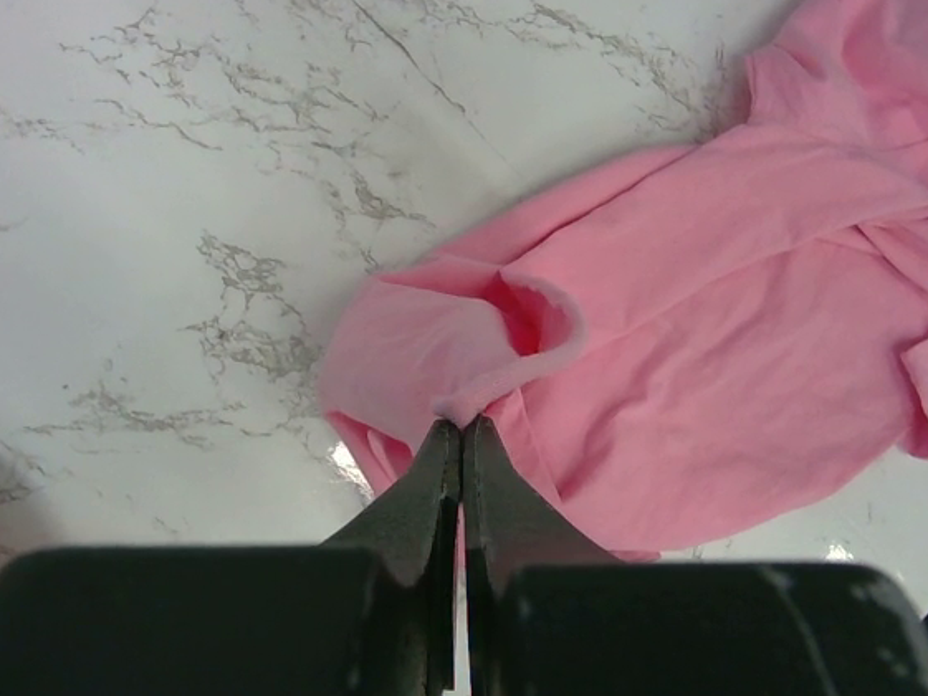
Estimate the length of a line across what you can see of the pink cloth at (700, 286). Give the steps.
Actual span ≈ 23.9 cm
Opposite edges: (615, 161), (838, 488)
Span in pixels = √((838 − 615)² + (488 − 161)²) = 396 px
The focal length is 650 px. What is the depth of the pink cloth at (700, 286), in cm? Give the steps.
Depth = focal length × actual span ÷ span in pixels = 650 × 23.9 ÷ 396 = 39.2 cm
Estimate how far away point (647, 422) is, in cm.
37.8
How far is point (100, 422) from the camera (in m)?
0.36
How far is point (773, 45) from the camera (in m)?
0.36
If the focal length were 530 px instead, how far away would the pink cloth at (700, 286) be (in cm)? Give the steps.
Depth = focal length × actual span ÷ span in pixels = 530 × 23.9 ÷ 396 = 32.0 cm
